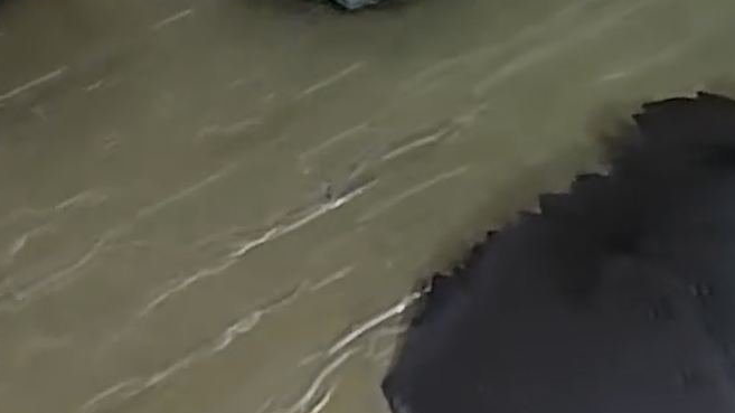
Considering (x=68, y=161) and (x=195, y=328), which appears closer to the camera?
(x=195, y=328)

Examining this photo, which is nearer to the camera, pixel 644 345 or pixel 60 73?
pixel 644 345

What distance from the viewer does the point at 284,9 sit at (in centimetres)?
44.7

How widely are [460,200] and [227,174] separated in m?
0.109

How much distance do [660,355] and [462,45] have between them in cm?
20.3

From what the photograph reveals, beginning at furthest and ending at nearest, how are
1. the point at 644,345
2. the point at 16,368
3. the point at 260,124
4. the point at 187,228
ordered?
the point at 260,124
the point at 187,228
the point at 16,368
the point at 644,345

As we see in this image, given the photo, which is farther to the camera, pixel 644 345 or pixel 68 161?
pixel 68 161

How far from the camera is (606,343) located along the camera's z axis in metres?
0.285

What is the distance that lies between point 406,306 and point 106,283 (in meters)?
0.129

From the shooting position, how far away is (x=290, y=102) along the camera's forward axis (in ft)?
1.311

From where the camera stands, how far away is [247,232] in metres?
0.355

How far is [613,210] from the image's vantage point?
0.313 metres

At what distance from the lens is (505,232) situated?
32.9 centimetres

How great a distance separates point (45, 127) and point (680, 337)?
303mm

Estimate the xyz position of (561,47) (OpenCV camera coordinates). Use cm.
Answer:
(10.1, -8.4, 42.0)

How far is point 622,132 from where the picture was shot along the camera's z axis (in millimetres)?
370

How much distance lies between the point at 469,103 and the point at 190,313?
172 mm

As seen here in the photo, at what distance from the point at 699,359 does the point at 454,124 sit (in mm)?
162

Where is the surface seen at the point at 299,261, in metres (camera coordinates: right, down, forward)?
(-0.030, 0.023, 0.346)

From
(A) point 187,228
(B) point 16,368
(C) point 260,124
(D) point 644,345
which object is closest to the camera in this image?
(D) point 644,345

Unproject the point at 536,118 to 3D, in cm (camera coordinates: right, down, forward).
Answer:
(8.1, -4.4, 39.3)

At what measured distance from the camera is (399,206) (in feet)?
1.196

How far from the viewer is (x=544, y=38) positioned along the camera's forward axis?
424 millimetres
